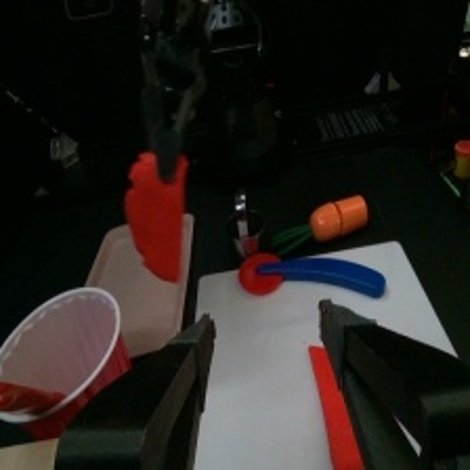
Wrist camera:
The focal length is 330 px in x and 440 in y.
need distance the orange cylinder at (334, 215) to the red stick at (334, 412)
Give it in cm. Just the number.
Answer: 24.4
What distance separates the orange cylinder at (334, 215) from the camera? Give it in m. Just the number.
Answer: 0.499
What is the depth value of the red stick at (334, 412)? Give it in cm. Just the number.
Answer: 32.8
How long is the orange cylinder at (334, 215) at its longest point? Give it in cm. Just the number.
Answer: 9.3
